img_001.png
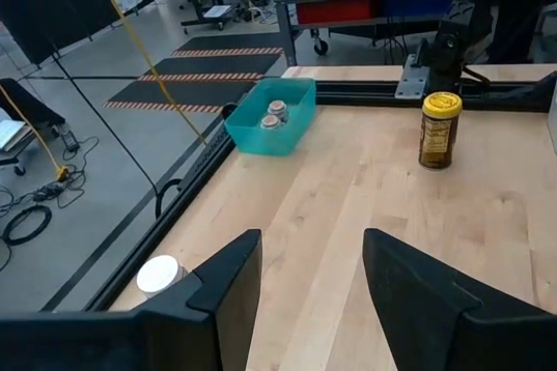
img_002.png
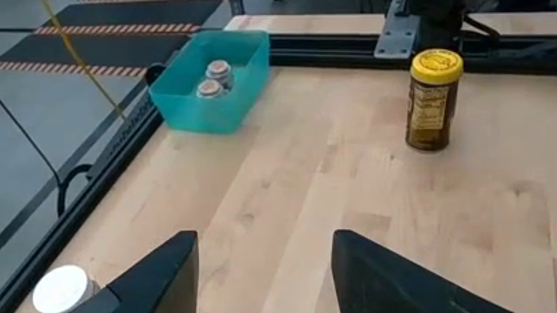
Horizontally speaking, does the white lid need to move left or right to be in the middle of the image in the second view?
right
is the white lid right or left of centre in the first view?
left
